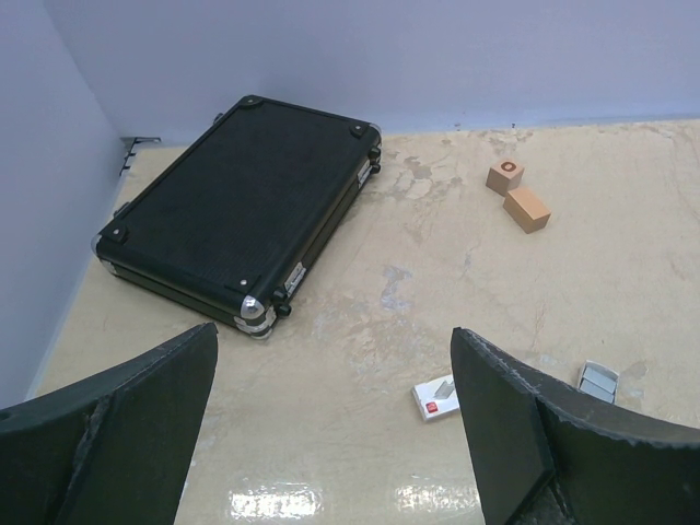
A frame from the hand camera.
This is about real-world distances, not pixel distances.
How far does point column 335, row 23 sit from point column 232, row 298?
37 cm
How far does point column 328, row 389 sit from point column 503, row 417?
31 cm
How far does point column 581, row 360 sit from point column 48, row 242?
57 cm
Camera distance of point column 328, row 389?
39 cm
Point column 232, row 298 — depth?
38 cm
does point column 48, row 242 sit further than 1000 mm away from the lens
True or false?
false
